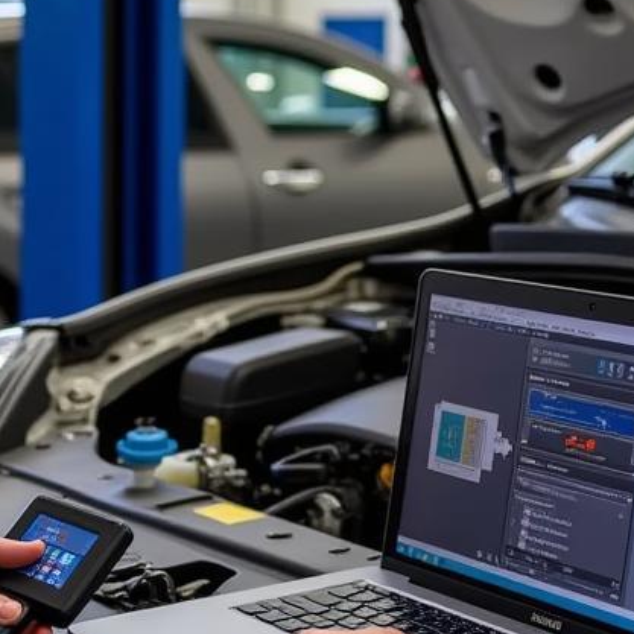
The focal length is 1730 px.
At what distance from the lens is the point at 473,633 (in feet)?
4.99

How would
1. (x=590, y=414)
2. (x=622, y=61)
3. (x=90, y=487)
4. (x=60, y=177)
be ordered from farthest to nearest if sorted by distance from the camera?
(x=60, y=177)
(x=622, y=61)
(x=90, y=487)
(x=590, y=414)

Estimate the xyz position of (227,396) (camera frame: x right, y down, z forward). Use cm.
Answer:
(-11, 10, 220)

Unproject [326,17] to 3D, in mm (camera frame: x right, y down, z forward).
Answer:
(72, -2484, 14394)

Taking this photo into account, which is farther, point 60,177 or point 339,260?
point 60,177

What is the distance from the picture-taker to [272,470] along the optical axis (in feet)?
6.80

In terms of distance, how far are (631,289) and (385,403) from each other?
0.31 meters

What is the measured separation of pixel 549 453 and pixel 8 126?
4.41m

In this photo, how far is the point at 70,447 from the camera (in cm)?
213

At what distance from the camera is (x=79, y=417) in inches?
87.5

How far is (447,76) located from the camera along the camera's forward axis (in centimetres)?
260

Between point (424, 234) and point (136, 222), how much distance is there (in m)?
1.57

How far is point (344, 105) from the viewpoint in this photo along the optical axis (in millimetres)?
6128

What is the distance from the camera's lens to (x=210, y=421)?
7.18 feet

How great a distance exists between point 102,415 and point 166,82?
1952 millimetres

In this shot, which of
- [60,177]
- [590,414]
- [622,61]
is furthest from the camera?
[60,177]

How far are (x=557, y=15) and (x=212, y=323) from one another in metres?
0.64

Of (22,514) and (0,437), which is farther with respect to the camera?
(0,437)

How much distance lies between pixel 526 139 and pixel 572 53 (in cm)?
19

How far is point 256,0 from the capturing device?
14.6 m

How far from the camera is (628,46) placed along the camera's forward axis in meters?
2.41

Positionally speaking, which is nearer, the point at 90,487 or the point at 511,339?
the point at 511,339

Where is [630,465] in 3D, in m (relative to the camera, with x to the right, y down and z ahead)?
(0.26, 0.12, 1.46)
